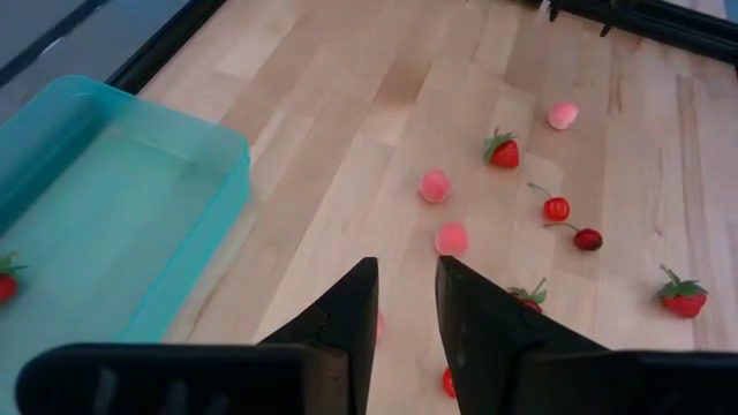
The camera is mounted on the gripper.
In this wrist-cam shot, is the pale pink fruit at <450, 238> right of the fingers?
yep
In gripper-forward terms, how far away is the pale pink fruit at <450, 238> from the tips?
8.7 inches
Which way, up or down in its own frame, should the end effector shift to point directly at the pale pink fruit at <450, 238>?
down
